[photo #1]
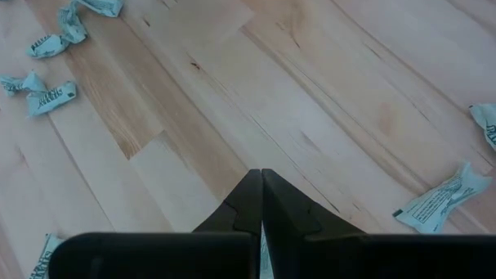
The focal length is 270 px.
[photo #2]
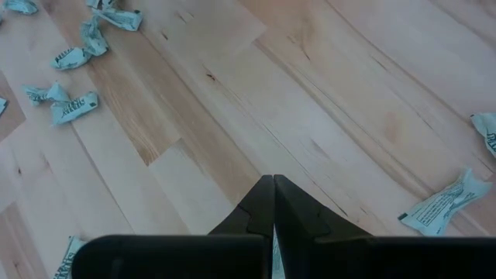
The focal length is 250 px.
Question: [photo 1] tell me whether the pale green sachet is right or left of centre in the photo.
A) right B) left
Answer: B

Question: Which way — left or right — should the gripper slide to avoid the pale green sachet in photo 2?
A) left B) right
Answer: B

